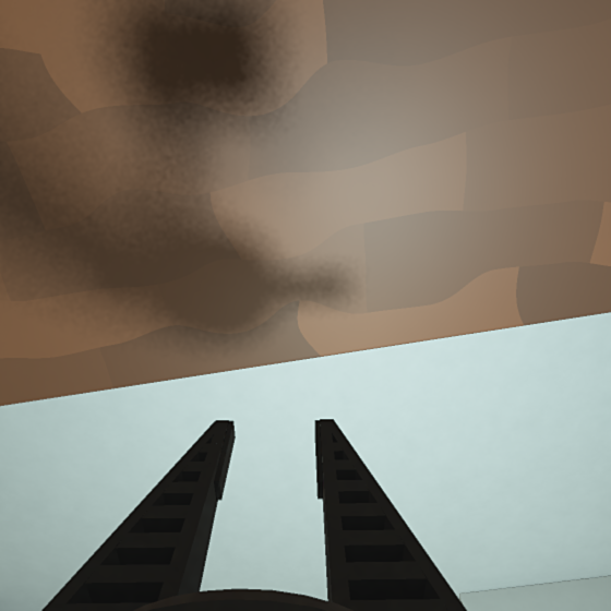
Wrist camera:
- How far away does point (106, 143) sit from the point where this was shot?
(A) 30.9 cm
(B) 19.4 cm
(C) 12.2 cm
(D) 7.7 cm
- B
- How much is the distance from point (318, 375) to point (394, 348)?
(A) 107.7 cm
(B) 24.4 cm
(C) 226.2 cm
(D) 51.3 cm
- B
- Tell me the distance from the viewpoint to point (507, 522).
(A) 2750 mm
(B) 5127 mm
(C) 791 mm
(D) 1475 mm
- D
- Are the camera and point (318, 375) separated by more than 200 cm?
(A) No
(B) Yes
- A
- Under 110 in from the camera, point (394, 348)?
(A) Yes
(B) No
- A
